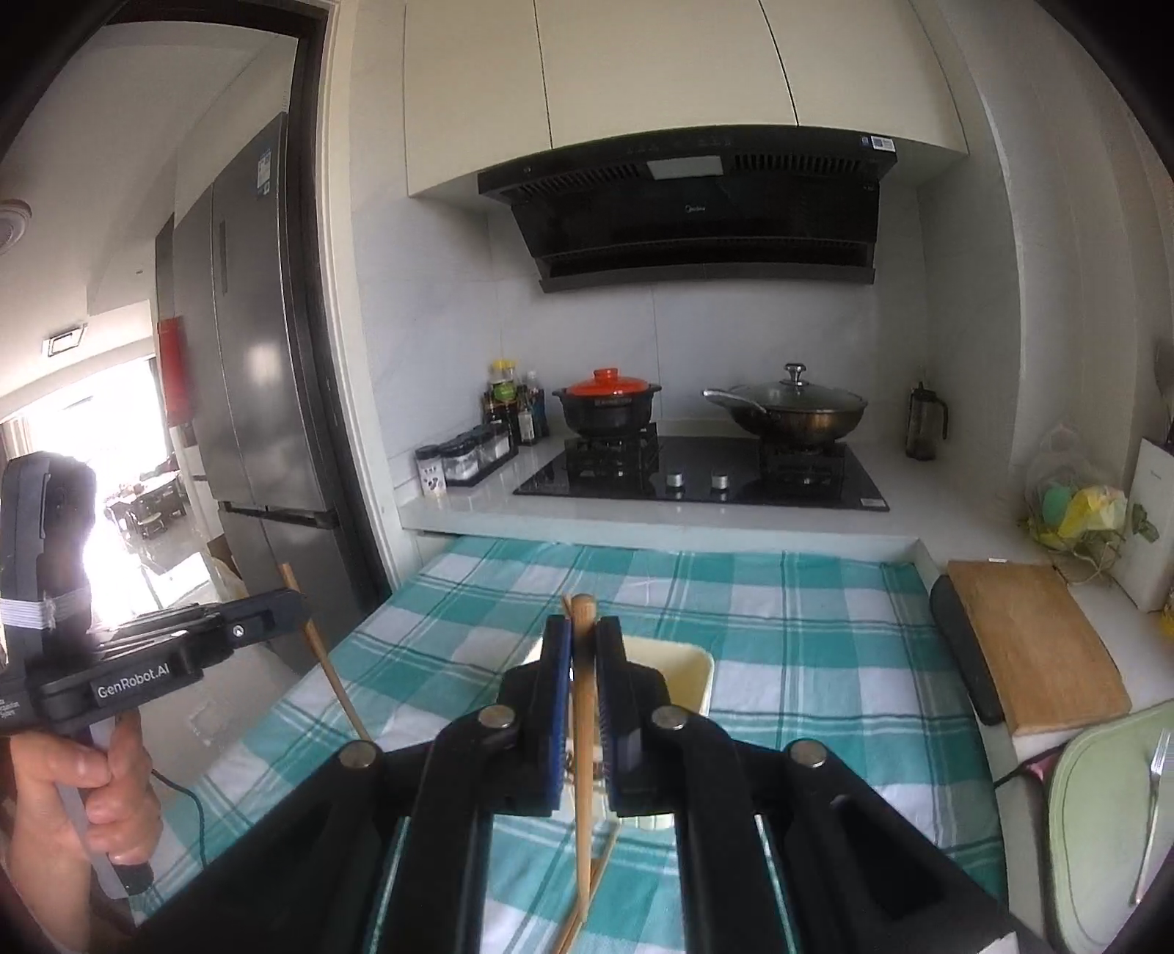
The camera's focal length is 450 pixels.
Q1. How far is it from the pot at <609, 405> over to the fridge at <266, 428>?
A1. 869mm

